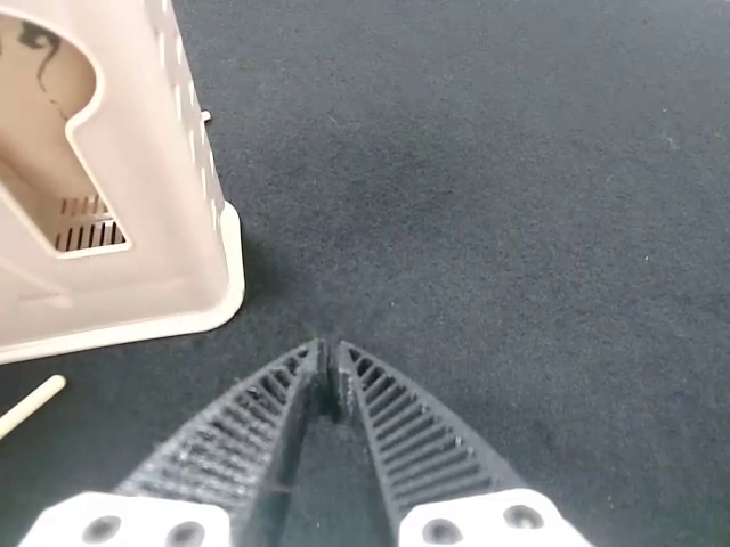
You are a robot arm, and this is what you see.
Of the pair the spot at <286, 209> and the spot at <397, 423>, the one farther out is the spot at <286, 209>.
The spot at <83, 478> sits 0.174 meters from the camera.
Of the two, the spot at <514, 68> and the spot at <315, 497>, the farther is the spot at <514, 68>.
